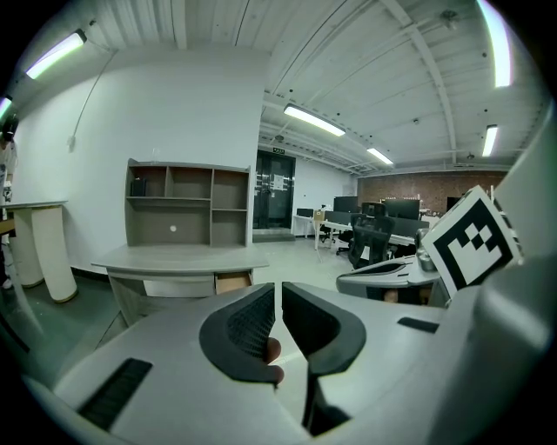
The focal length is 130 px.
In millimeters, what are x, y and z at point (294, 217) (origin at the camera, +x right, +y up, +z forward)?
(564, 106, 4102)

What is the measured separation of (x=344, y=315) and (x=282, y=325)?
127.3 cm

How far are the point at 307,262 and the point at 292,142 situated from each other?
3.133m

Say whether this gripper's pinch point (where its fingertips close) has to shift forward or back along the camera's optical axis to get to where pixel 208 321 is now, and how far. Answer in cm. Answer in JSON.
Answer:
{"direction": "back", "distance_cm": 5.6}

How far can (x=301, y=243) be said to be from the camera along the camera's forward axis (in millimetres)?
3616

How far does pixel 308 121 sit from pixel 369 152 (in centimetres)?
262.8

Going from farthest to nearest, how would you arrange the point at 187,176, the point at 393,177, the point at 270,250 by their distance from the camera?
the point at 393,177 → the point at 270,250 → the point at 187,176

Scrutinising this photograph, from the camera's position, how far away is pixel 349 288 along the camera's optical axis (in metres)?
0.133

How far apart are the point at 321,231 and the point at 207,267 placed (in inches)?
133.90

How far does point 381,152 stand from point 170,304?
4.377m

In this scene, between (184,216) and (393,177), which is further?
(393,177)

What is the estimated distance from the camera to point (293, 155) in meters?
3.918

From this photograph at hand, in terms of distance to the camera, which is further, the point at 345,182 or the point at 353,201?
the point at 345,182

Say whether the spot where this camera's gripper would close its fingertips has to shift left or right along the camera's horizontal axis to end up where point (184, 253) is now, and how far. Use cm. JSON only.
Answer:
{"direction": "left", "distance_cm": 55.6}

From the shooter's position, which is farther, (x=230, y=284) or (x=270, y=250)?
(x=270, y=250)

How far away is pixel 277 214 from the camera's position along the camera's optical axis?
408.8 cm

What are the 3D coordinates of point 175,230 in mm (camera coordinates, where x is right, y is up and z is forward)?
(-744, -71, 830)

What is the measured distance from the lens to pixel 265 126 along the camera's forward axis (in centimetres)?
237.1

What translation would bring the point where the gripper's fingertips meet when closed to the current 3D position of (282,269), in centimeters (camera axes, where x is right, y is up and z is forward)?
(8.6, -74.1, 195.1)

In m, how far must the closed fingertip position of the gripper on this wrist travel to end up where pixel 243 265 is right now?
0.580

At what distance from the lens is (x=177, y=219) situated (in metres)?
0.827

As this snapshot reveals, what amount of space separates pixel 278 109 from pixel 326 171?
10.476 feet

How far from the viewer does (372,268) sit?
0.162 m

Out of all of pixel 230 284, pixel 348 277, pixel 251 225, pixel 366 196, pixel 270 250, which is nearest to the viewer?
pixel 348 277

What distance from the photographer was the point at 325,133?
265.3 centimetres

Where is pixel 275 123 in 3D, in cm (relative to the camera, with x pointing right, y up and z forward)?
(-2.5, 208.7, 244.5)

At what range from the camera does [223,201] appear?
94.6 centimetres
